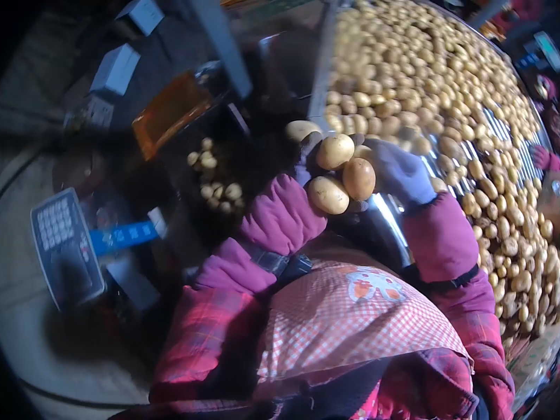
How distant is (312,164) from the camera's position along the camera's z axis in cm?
28.4

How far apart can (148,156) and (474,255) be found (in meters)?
0.900

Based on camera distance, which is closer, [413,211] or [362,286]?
[362,286]

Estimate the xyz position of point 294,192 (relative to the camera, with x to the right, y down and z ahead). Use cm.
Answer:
(2.0, -2.4, 28.7)

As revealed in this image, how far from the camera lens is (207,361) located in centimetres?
14.8

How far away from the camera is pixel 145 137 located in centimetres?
67.2

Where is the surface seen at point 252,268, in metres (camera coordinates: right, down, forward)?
(-0.039, 0.080, 0.285)

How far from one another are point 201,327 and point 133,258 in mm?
1714

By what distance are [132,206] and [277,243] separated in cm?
146.2

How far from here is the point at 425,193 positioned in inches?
9.30

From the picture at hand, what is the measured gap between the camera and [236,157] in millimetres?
819

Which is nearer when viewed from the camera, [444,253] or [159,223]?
[444,253]

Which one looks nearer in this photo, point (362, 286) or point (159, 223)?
point (362, 286)

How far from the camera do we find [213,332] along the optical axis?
18.0 centimetres

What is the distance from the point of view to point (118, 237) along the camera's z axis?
50.2cm

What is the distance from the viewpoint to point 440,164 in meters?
0.405

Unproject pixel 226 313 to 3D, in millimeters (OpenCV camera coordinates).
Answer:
(-61, 113, 214)

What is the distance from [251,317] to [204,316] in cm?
5.6

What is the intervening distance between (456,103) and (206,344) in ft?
2.259

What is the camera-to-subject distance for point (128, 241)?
0.532 m

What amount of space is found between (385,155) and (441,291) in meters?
0.220
